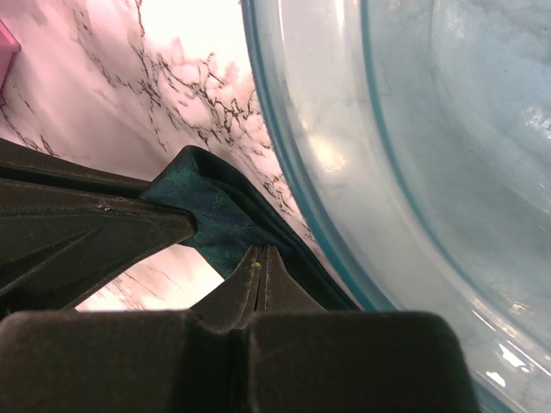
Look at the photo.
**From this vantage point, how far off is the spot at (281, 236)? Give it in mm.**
147mm

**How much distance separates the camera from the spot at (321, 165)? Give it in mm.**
135mm

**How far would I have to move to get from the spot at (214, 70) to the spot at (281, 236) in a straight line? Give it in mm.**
75mm

